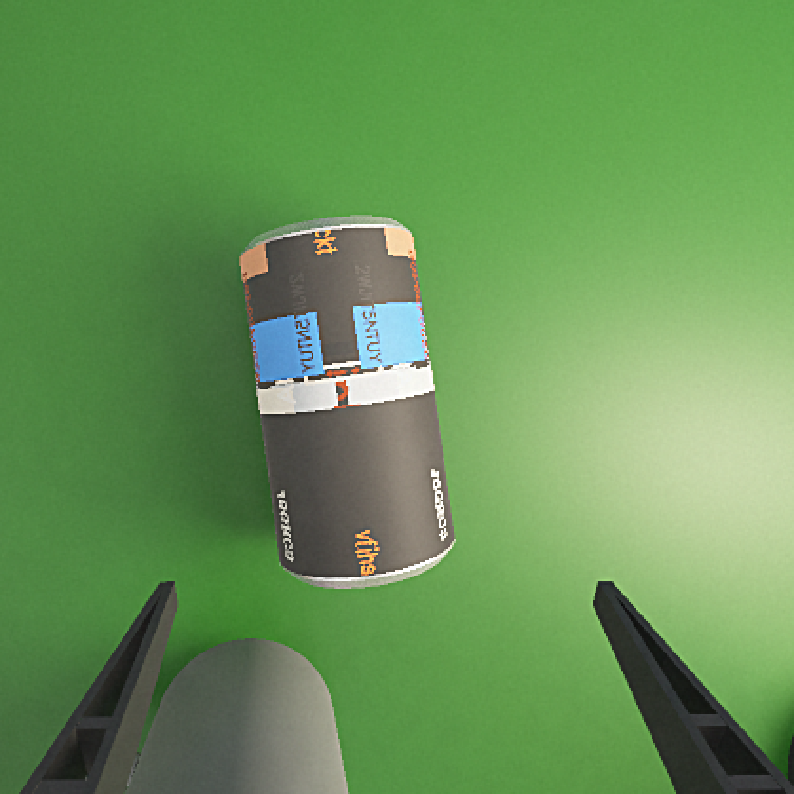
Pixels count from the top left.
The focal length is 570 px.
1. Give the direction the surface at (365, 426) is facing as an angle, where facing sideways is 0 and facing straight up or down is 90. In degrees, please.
88 deg
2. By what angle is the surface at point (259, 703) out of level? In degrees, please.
89 deg
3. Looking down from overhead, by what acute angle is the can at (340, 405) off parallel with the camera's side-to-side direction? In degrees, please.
82 deg
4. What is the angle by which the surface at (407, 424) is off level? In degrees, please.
29 deg
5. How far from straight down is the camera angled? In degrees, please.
12 deg
